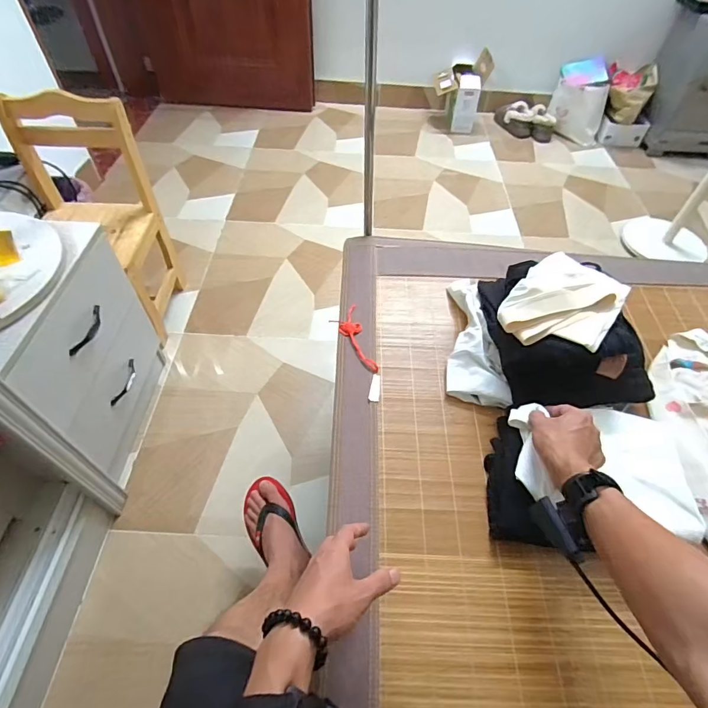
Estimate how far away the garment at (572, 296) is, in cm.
65.3
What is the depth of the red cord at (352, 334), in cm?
76.5
